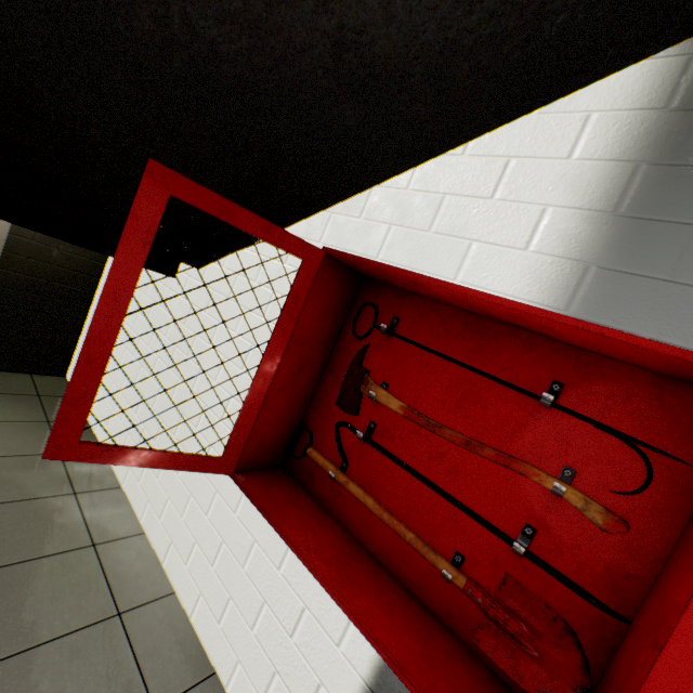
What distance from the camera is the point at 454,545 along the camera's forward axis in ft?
3.85

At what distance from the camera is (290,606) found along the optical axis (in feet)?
5.04

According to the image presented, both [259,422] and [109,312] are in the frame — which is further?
[259,422]

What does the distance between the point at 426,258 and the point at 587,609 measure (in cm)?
124

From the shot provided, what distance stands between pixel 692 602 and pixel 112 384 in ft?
12.1

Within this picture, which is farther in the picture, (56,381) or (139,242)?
(56,381)

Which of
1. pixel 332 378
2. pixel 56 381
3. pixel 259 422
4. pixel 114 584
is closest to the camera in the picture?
pixel 259 422

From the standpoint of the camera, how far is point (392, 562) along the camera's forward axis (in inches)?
50.8

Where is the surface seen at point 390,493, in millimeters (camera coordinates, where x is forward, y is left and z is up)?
(1344, -170, -569)

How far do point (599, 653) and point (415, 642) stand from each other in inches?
19.0

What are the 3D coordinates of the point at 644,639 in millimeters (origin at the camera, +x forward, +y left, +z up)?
(759, -654, -642)

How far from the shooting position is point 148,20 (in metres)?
0.99

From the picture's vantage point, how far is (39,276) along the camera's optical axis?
3.38 metres

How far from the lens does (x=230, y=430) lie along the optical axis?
2004mm

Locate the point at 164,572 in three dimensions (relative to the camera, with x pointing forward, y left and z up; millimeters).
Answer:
(2121, 1117, -1382)

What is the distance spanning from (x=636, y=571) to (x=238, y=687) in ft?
5.82

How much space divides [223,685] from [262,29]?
8.81 feet

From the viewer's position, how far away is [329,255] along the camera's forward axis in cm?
140

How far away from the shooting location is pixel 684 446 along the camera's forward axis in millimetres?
892

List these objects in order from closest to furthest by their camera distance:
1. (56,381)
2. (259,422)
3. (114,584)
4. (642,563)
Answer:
(642,563)
(259,422)
(114,584)
(56,381)

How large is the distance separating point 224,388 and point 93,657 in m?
1.34

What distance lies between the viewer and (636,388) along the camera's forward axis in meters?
0.97

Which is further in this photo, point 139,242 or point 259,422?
point 259,422
